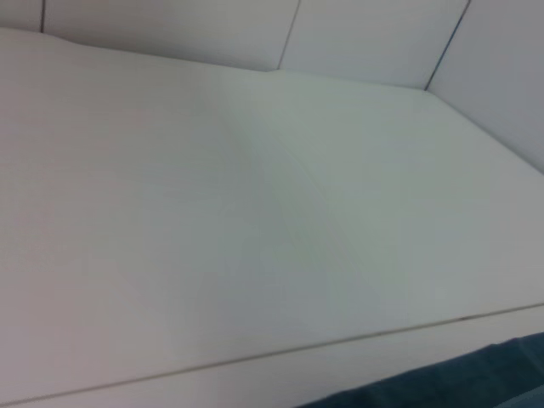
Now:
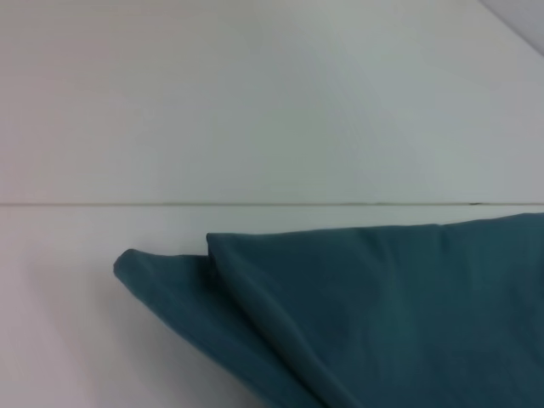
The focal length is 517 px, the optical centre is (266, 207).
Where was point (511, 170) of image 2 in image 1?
[490, 276]
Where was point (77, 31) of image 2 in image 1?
[85, 196]
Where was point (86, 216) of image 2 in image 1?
[112, 396]
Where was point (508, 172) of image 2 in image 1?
[488, 279]
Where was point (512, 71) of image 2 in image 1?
[477, 169]
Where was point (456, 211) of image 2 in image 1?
[447, 329]
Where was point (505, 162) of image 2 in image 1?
[484, 268]
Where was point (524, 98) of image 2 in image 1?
[491, 195]
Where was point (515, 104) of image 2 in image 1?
[484, 203]
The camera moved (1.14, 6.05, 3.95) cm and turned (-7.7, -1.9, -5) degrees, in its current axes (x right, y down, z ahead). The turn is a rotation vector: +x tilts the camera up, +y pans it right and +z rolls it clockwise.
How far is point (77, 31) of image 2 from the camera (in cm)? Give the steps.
Match in image 1: (85, 196)
Lens distortion: small
Corrected for the turn = (85, 196) rotated by (7.7, 1.9, 5) degrees = (106, 111)
Disparity in y = 111 − 31 = 80 px
Pixels from centre = 111 − 207 = -96 px
Depth = (focal length × move down − pixels from centre × move ahead) / disparity = (517 × 6.05 − (-96) × 3.95) / 80 = (3127.85 − (-379.2)) / 80 = 3507.05 / 80 = 43.8 cm
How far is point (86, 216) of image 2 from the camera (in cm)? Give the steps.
Match in image 1: (112, 396)
Lens distortion: small
Corrected for the turn = (112, 396) rotated by (7.7, 1.9, 5) degrees = (124, 307)
Disparity in y = 307 − 216 = 91 px
Pixels from centre = 307 − 207 = 100 px
Depth = (focal length × move down − pixels from centre × move ahead) / disparity = (517 × 6.05 − 100 × 3.95) / 91 = (3127.85 − 395) / 91 = 2732.85 / 91 = 30.0 cm
